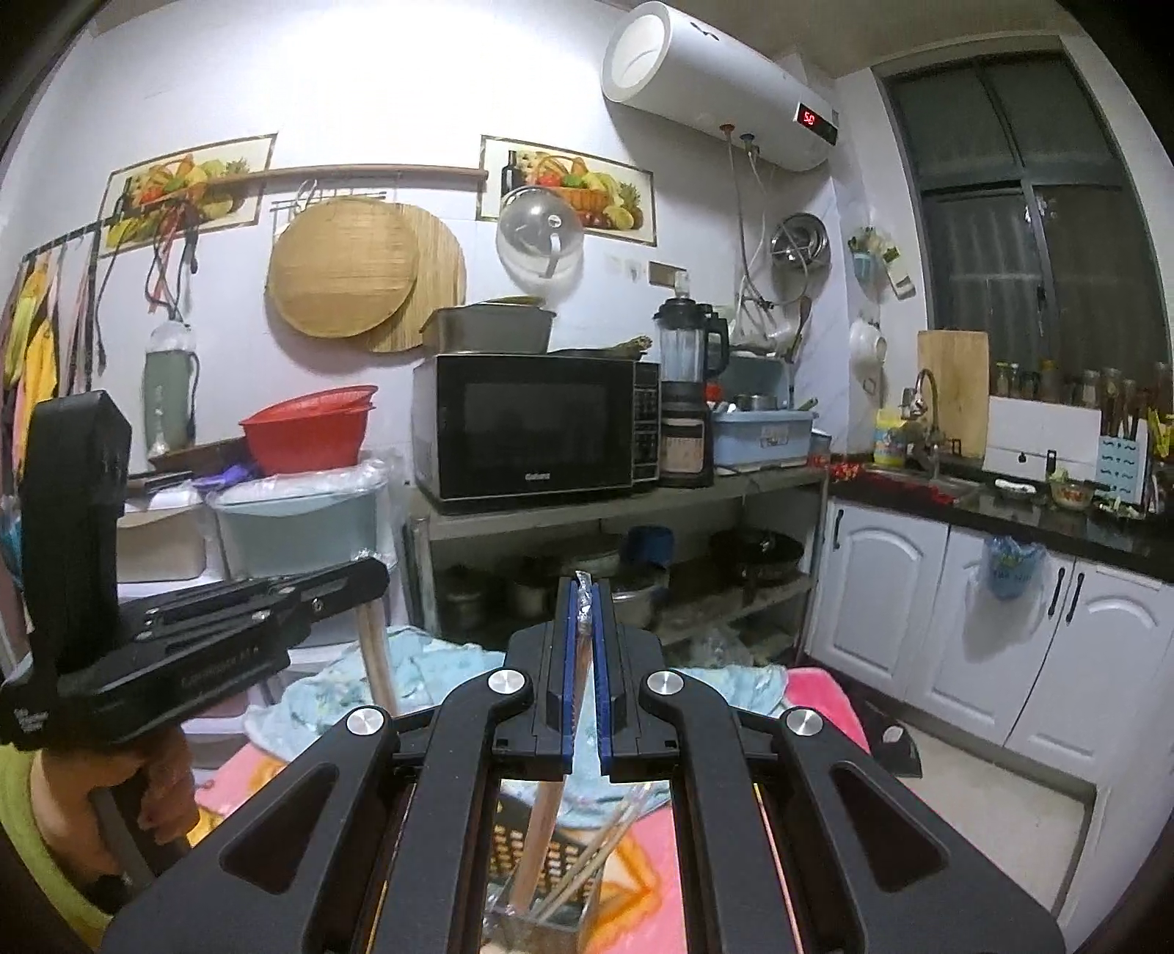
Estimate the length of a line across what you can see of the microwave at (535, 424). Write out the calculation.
True size ≈ 28.3 cm
Endpoints: (535, 354), (535, 504)
Apparent size = 504 - 354 = 150 px
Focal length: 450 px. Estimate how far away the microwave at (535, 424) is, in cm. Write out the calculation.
Distance from the camera = focal length * true size / apparent size = 450 * 28.3 / 150 = 84.9 cm
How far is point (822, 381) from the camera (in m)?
1.523
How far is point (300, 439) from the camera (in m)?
0.674
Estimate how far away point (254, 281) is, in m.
0.805
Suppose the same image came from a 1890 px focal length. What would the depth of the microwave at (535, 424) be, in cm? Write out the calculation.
Distance from the camera = focal length * true size / apparent size = 1890 * 28.3 / 150 = 356.6 cm
